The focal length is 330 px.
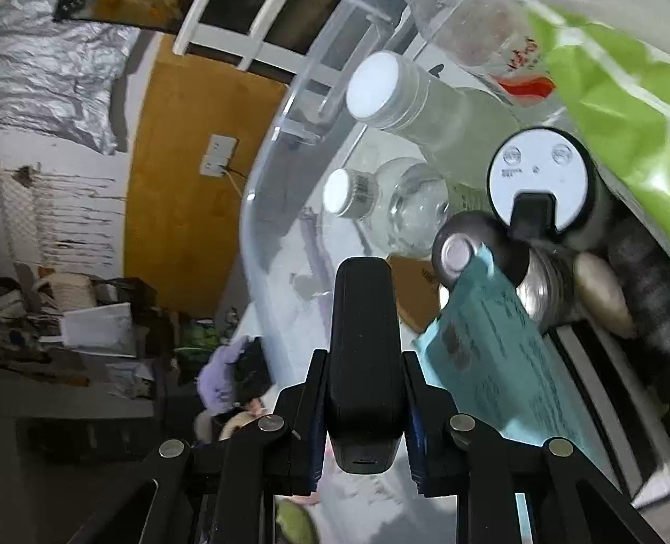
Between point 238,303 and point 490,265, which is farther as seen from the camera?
point 238,303

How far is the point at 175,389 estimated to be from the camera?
1.645 meters

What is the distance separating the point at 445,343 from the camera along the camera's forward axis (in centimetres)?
15.1

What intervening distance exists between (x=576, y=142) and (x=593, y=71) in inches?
2.11

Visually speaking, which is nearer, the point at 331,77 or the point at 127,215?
the point at 331,77

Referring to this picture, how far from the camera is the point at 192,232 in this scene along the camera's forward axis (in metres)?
1.270

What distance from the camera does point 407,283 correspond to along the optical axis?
0.233 meters

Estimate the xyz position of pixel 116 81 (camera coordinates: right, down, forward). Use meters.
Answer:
(-0.661, -0.556, 0.690)

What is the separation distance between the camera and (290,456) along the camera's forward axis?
6.9 centimetres

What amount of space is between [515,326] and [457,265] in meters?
0.052

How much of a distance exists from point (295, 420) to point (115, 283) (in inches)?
61.69

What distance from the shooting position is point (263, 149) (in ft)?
0.727

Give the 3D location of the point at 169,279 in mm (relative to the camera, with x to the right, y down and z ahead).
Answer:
(-796, 33, 1434)

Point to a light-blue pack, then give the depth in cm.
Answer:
(501, 364), 11.9 cm

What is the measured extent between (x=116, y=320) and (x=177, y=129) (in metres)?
0.918

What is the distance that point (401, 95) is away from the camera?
13.6 centimetres

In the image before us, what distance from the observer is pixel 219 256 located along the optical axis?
1.432 meters

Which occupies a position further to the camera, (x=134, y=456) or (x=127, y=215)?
(x=134, y=456)
